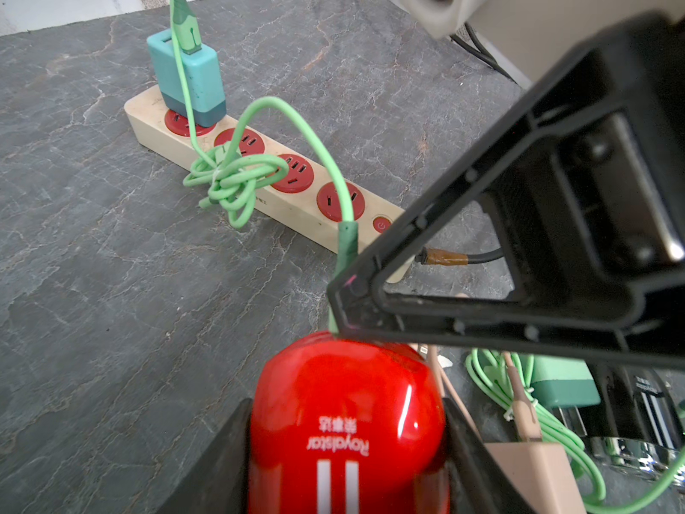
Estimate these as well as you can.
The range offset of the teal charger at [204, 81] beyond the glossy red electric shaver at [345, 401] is 13.2 cm.
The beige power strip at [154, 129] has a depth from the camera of 21.6 cm.
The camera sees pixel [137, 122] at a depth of 22.0 cm.
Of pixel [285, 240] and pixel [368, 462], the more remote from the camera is pixel [285, 240].
